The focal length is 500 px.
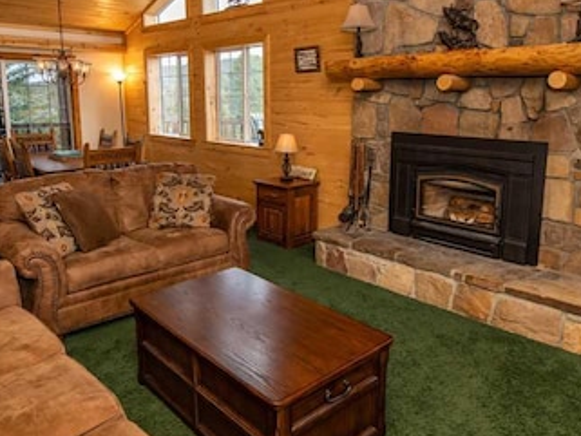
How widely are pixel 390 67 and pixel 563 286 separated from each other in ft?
6.35

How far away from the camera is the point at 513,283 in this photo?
3.12 m

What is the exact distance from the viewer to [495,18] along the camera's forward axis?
340cm

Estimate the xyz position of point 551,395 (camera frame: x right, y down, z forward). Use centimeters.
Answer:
(126, 85, 248)

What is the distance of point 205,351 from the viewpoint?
200 centimetres

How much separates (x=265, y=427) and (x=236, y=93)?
468 cm

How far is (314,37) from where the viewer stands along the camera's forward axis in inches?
184

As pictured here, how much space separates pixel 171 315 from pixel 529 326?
6.92 feet

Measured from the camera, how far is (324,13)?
4.53 metres

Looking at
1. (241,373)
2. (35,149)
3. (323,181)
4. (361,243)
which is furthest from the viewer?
(35,149)

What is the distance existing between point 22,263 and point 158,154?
15.5 ft

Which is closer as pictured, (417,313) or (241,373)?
(241,373)

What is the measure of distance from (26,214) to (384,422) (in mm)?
2423

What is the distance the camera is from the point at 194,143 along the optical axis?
6.48 metres

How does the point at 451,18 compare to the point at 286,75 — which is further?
the point at 286,75

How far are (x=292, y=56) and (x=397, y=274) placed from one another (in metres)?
2.47

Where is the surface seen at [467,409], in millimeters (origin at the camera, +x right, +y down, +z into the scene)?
(821, 873, 2381)

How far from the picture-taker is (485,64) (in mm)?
3224

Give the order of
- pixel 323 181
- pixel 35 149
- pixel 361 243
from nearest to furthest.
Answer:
pixel 361 243, pixel 323 181, pixel 35 149

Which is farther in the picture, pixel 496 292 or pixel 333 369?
pixel 496 292

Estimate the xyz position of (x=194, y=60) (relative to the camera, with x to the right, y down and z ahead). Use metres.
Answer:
(-1.20, -1.99, 6.19)

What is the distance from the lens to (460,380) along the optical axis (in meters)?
2.61

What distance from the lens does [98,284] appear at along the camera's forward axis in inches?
122
